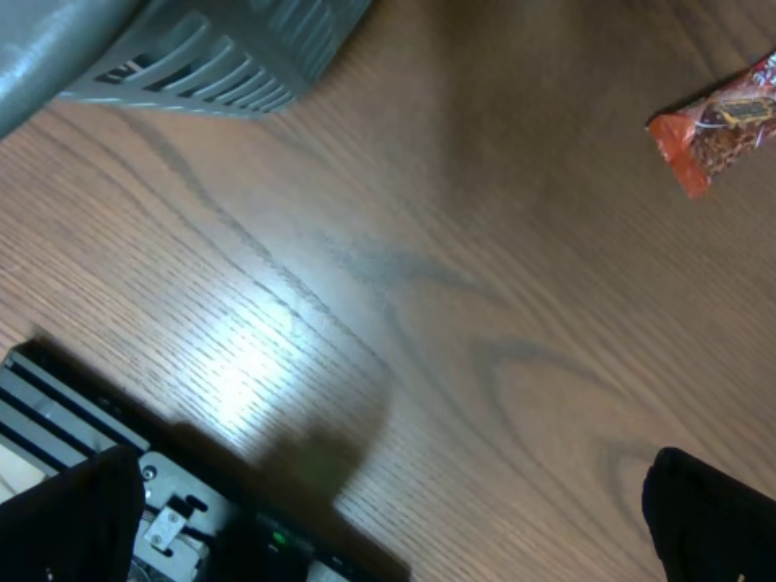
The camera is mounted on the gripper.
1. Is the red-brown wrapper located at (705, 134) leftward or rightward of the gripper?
The red-brown wrapper located at (705, 134)? right.
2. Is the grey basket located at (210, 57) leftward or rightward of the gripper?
The grey basket located at (210, 57)? left.
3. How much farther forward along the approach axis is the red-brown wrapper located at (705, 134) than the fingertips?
Still 24.4 cm.
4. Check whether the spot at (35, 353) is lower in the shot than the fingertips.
No.
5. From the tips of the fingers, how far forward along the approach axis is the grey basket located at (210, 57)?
Roughly 8.4 cm ahead of the tips.
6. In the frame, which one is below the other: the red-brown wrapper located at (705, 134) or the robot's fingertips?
The robot's fingertips appear below the red-brown wrapper located at (705, 134) in the frame.
